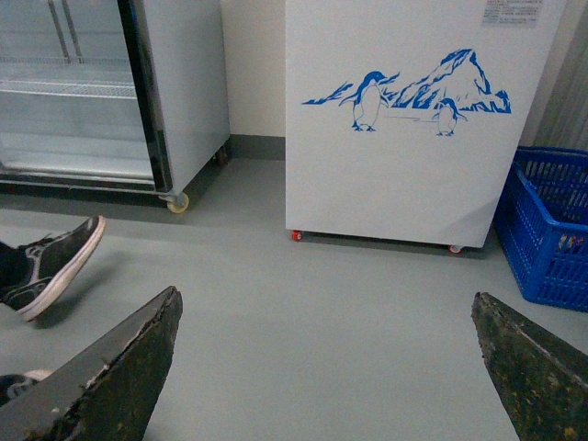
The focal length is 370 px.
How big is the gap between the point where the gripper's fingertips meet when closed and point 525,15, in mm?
738

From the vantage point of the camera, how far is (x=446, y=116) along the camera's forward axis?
2.334 ft

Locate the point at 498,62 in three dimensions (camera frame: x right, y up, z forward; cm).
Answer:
(36.6, 29.1, 64.9)

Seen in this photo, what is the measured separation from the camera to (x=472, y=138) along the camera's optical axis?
72.5 cm

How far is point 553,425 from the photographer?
7.3cm

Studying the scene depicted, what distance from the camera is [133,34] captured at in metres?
0.747

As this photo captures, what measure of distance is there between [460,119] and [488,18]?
17.3 centimetres

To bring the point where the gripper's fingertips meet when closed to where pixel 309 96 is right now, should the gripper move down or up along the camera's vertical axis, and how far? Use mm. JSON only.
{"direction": "up", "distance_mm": 279}

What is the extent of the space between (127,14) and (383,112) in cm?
55.1

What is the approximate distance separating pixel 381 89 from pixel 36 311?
0.814 meters

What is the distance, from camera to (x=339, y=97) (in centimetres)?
72.7

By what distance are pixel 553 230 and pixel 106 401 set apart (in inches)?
32.54

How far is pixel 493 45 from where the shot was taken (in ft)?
2.086

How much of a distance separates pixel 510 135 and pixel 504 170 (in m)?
0.075

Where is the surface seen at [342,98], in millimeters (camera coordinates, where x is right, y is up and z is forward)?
(96, 252, 727)

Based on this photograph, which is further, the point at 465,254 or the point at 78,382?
the point at 465,254

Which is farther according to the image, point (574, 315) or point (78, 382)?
point (574, 315)

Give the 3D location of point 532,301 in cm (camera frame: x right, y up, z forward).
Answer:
(51.2, -16.3, 78.0)

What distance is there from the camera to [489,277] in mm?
843

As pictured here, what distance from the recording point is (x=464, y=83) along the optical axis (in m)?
0.677

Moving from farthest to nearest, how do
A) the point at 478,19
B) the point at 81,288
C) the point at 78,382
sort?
the point at 81,288
the point at 478,19
the point at 78,382

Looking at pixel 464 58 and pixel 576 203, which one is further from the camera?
pixel 576 203

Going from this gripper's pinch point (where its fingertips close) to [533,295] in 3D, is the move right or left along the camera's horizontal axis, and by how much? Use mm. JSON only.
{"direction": "right", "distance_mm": 500}

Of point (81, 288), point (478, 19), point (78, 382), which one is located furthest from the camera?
point (81, 288)

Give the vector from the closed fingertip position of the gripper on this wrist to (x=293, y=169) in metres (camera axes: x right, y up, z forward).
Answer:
(-0.009, 0.147, 0.717)

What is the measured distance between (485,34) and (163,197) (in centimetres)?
80.2

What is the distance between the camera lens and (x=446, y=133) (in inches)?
28.68
